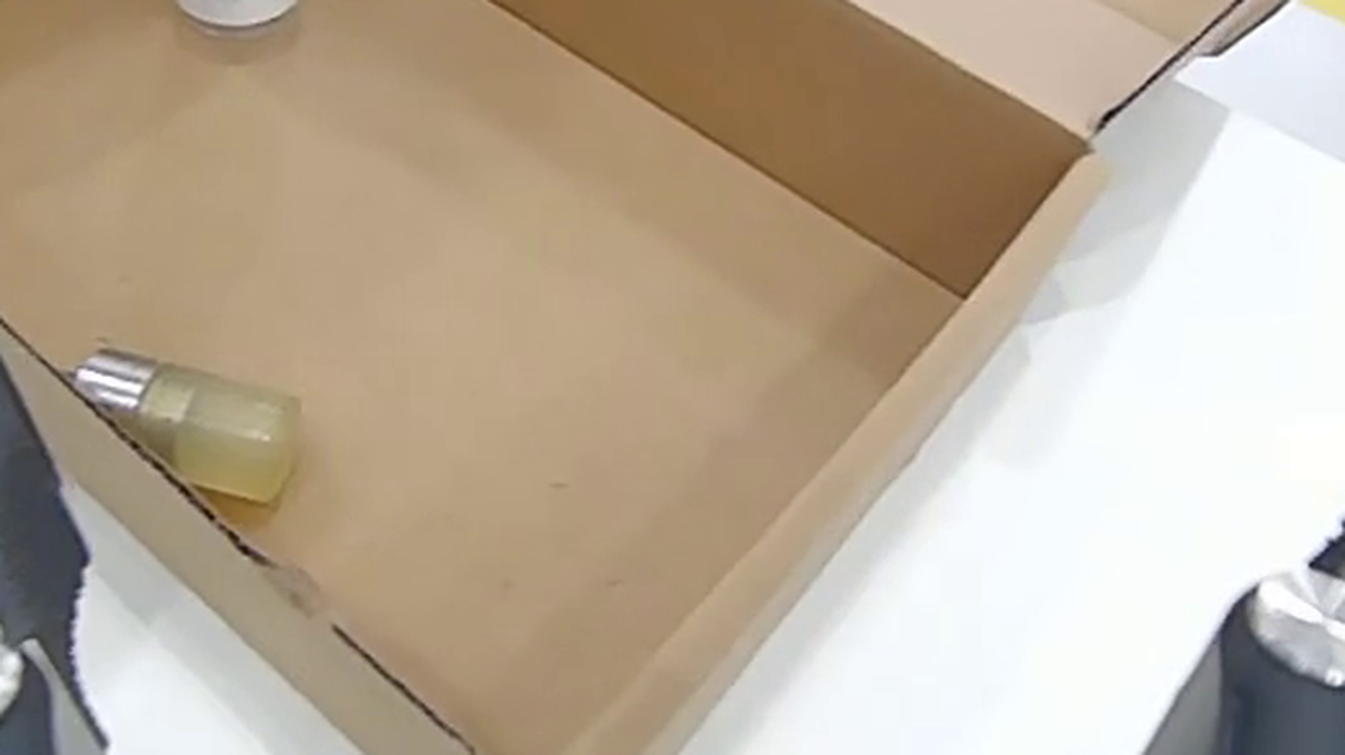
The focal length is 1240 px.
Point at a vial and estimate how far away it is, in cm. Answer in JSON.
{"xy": [202, 434], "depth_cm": 28.0}
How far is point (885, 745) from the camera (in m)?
0.281
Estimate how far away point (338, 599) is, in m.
0.279
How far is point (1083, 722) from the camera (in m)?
0.293
